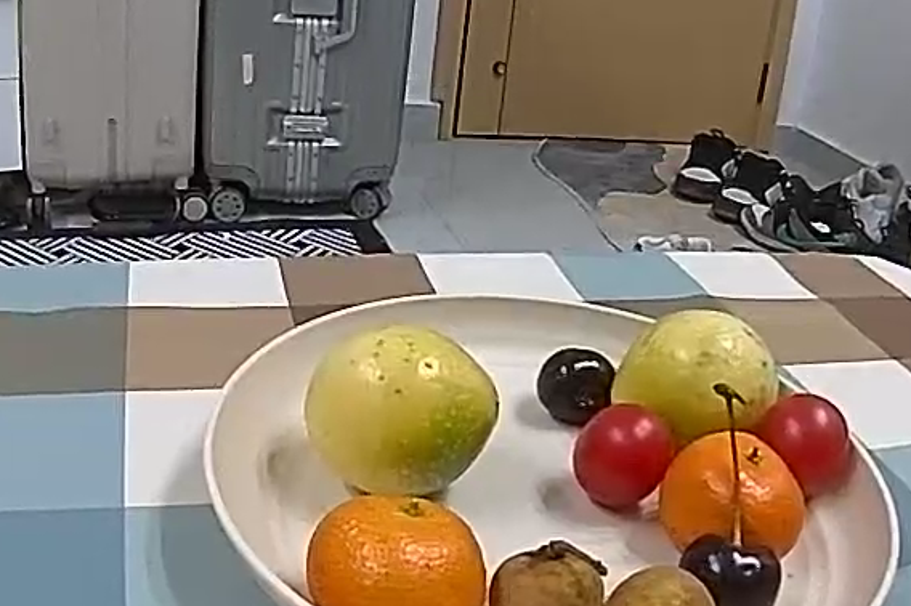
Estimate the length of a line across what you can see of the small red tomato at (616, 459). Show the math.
Physical span ≈ 3.0 cm
Opposite edges: (584, 492), (658, 419)
Apparent span = √((658 - 584)² + (492 - 419)²) = 104 px
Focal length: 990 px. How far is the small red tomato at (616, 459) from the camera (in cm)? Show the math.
Depth = focal length × physical span / apparent span = 990 × 3.0 / 104 = 28.6 cm
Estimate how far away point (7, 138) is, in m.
1.488
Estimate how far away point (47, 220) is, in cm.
154.3
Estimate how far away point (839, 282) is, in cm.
49.4
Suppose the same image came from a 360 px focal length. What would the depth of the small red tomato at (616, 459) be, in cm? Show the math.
Depth = focal length × physical span / apparent span = 360 × 3.0 / 104 = 10.4 cm
